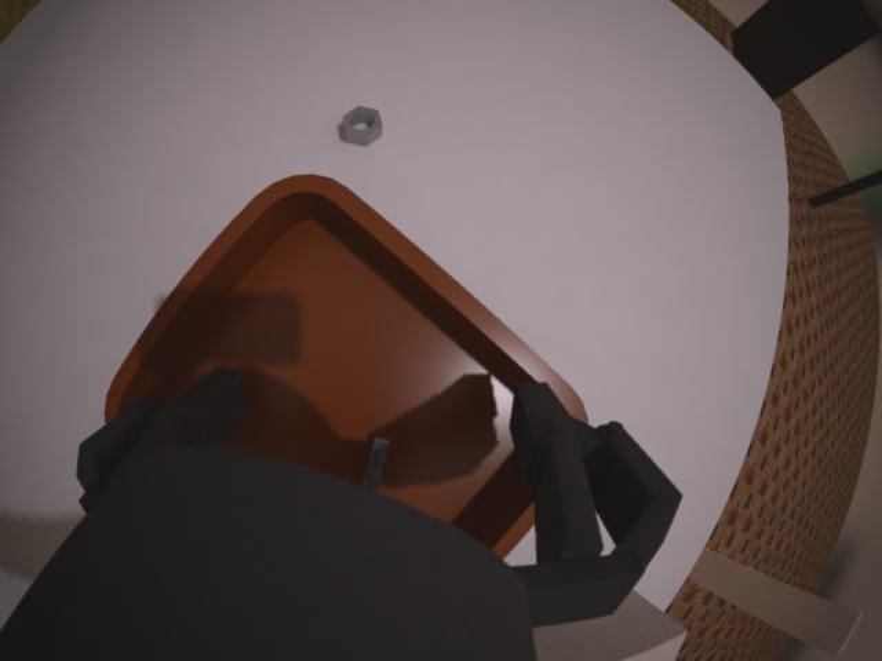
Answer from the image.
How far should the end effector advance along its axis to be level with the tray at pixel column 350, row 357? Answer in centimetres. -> approximately 1.9 cm
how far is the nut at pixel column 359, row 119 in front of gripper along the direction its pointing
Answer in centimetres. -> approximately 6.4 cm
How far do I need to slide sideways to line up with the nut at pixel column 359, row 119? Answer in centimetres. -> 1.4 cm to the left
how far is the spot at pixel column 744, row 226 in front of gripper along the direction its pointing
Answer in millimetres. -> approximately 101 mm
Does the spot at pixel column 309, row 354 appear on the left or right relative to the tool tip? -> left
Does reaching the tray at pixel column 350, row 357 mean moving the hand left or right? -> left
